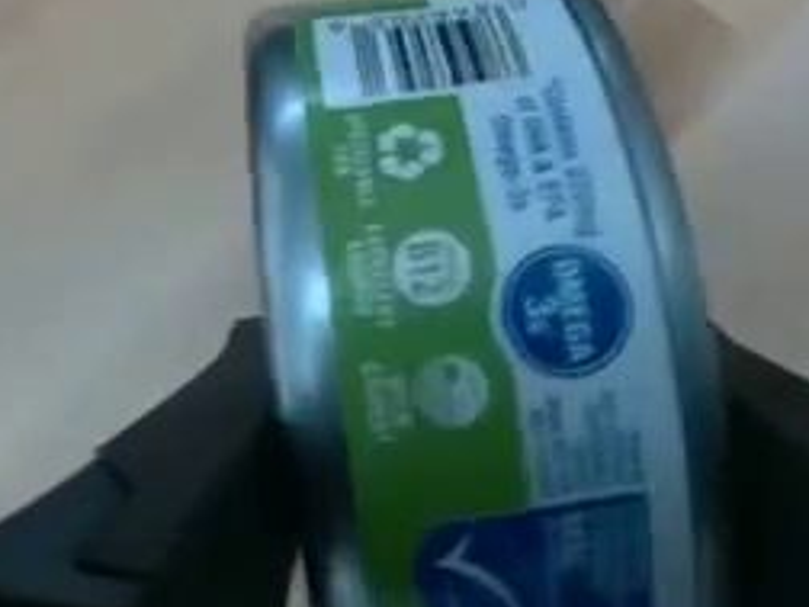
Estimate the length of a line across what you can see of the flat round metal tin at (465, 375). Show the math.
True size ≈ 3.6 cm
Edges: (277, 407), (711, 335)
Apparent size = √((711 - 277)² + (407 - 335)²) = 440 px
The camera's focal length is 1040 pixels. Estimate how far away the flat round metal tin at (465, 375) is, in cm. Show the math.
Distance from the camera = focal length × true size / apparent size = 1040 × 3.6 / 440 = 8.5 cm
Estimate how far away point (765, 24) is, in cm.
19.6
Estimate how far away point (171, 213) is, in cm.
17.7
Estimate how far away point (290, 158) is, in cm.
9.1
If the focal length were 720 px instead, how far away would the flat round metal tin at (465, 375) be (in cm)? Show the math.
Distance from the camera = focal length × true size / apparent size = 720 × 3.6 / 440 = 5.9 cm
